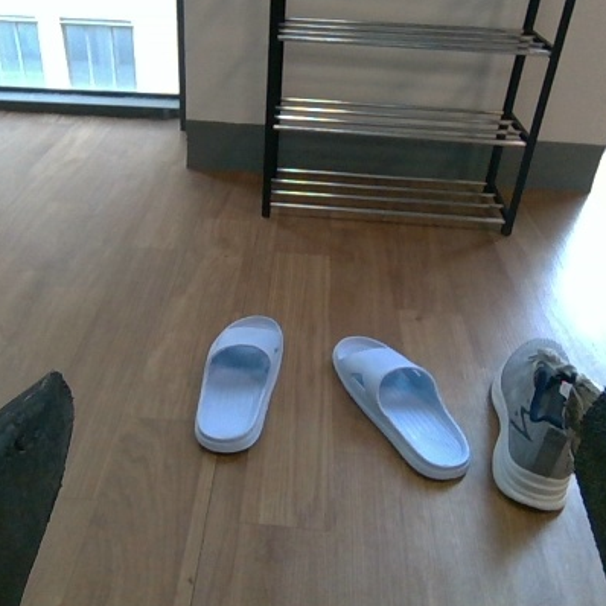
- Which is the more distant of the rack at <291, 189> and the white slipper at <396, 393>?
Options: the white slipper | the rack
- the rack
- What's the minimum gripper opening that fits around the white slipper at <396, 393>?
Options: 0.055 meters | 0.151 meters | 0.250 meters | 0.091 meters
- 0.091 meters
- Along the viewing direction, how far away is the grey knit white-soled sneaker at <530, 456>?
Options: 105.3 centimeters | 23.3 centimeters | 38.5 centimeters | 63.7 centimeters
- 63.7 centimeters
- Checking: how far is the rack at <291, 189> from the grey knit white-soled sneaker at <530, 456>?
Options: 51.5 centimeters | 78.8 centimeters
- 78.8 centimeters
